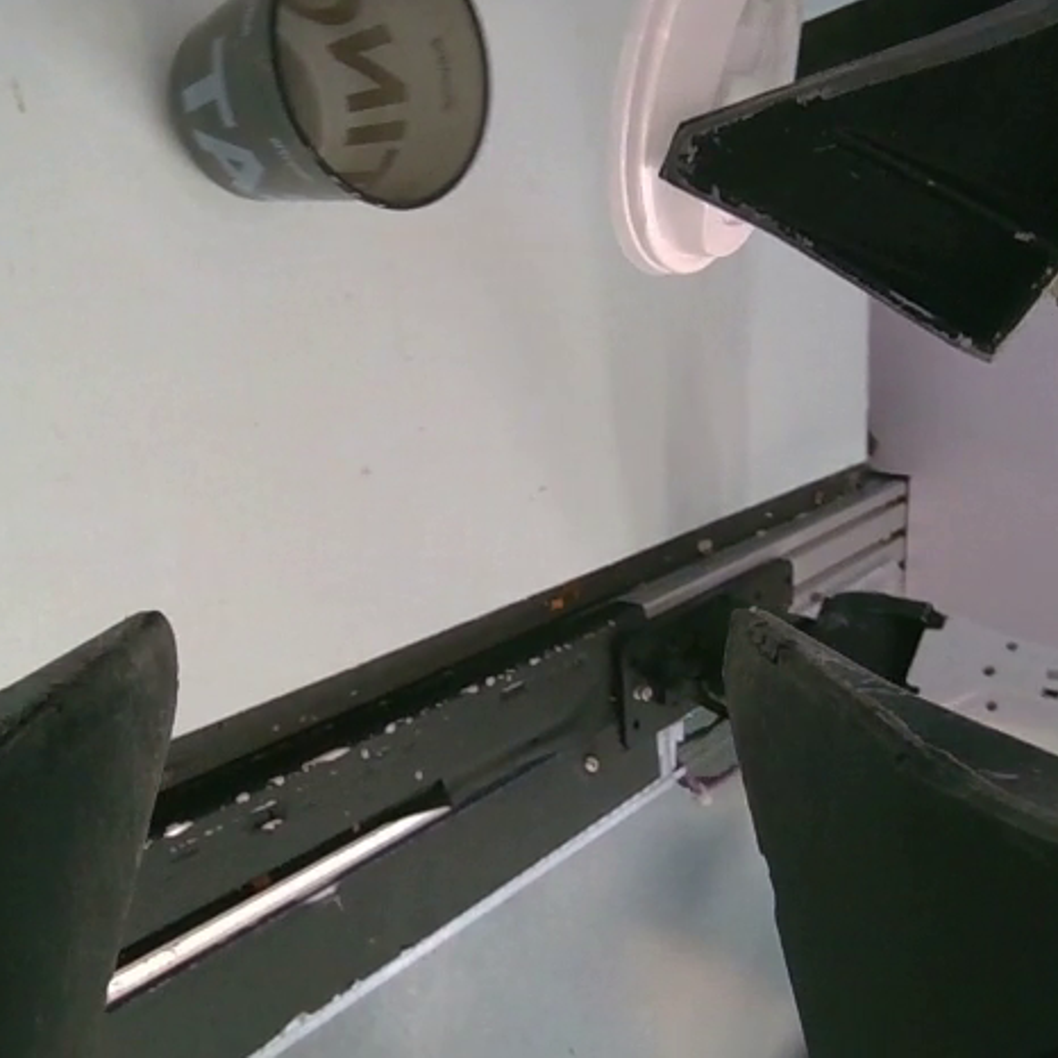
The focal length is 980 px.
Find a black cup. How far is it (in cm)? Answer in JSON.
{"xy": [330, 71], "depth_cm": 35.2}
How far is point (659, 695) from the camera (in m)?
0.60
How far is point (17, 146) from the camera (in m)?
0.32
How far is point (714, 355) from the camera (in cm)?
61.6
